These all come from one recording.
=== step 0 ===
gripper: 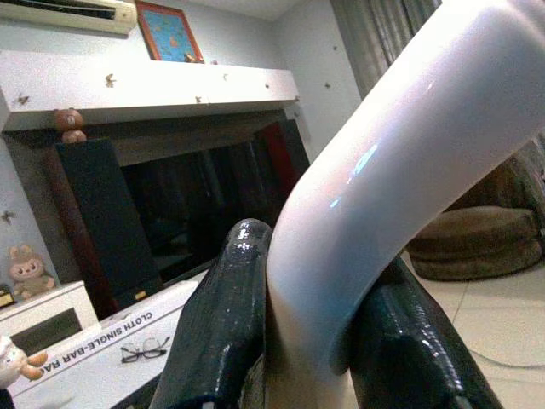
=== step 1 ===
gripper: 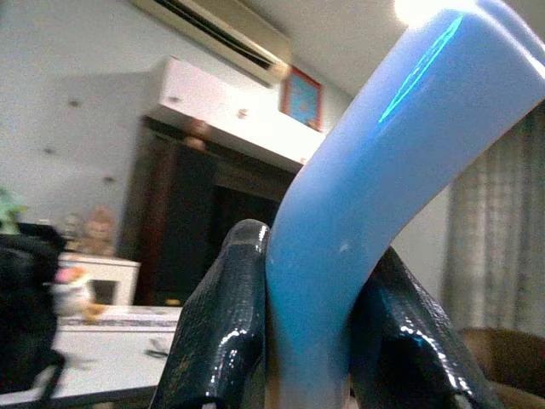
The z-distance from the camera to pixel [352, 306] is 67 millimeters.
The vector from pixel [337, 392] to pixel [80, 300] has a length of 699 millimeters.
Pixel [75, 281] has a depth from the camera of 640 millimeters.
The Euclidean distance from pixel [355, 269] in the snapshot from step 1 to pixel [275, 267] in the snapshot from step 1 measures 15 millimeters.
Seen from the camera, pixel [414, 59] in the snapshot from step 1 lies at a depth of 63 millimeters.
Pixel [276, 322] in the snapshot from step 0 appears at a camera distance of 68 millimeters.
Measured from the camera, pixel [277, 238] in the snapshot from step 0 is 69 millimeters away.
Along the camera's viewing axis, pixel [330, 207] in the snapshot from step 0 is 62 millimeters out.
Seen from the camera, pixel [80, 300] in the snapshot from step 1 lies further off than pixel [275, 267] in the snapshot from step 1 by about 578 millimeters.
